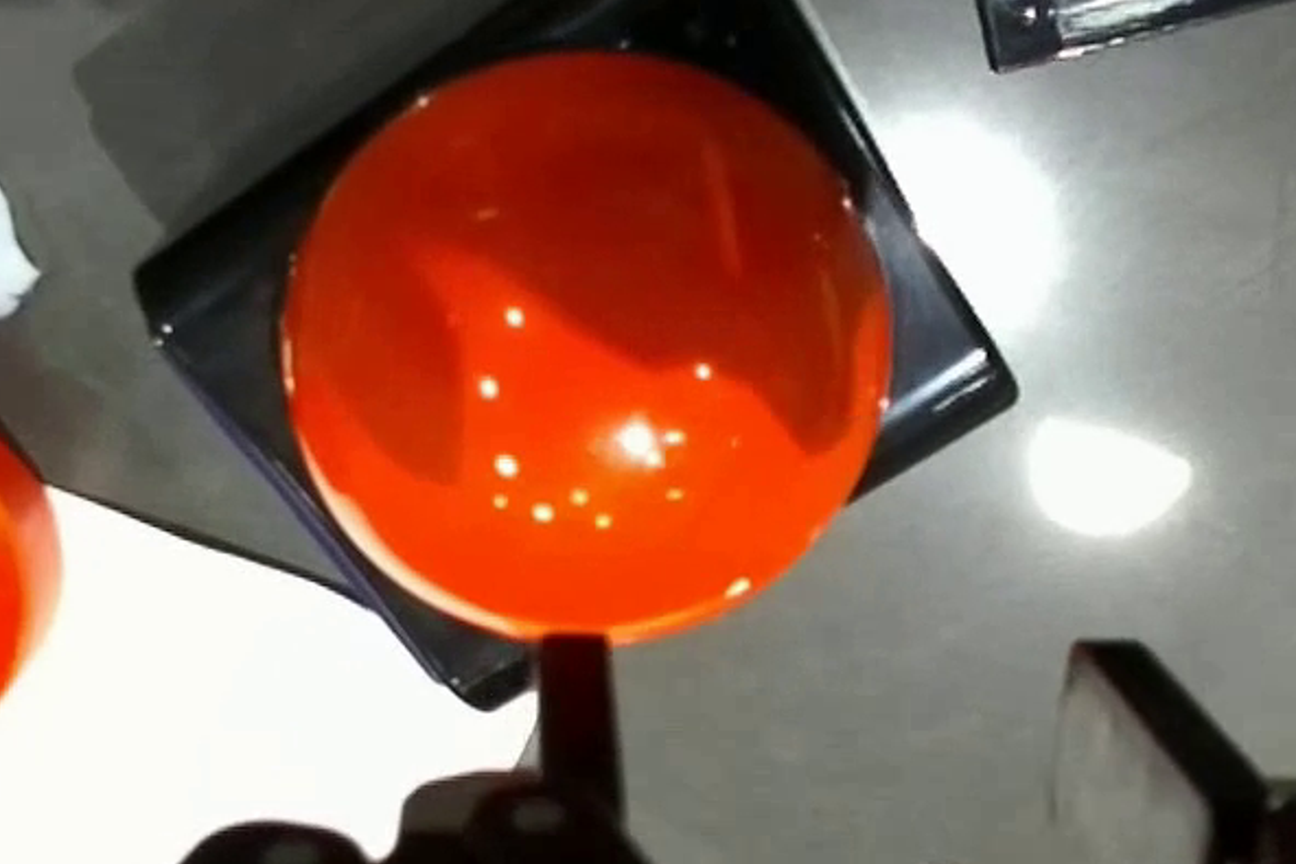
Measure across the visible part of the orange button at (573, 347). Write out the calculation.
True size ~ 8.9 cm
Edges: (281, 347), (889, 347)
Size in the image = 889 - 281 = 608 px
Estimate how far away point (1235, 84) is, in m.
0.303
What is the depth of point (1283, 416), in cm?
33.3
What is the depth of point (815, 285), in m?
0.221
